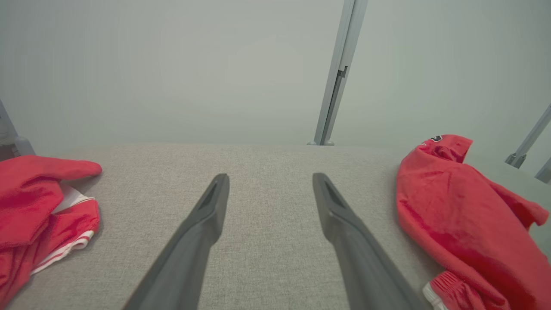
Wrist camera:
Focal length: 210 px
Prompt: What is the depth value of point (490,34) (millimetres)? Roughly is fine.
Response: 661

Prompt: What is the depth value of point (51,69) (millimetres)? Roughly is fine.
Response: 534

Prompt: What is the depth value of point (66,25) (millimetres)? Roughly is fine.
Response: 491

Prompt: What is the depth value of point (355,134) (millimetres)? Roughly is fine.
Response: 816

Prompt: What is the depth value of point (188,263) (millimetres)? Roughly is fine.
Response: 63

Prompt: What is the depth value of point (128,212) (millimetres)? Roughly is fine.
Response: 246

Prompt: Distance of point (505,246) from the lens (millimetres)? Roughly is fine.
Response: 173

